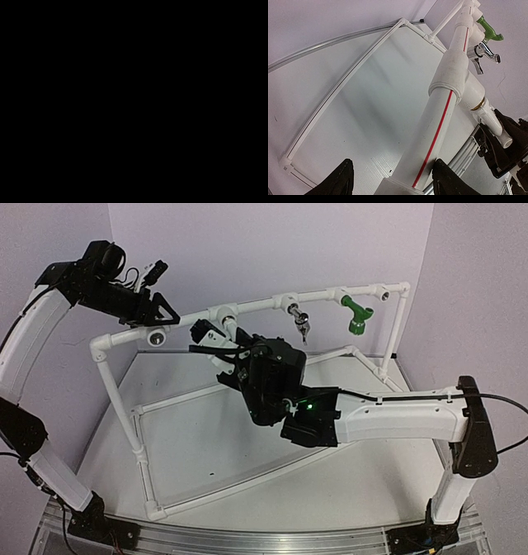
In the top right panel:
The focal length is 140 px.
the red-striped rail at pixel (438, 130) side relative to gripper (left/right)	right
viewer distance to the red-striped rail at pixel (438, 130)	4 in
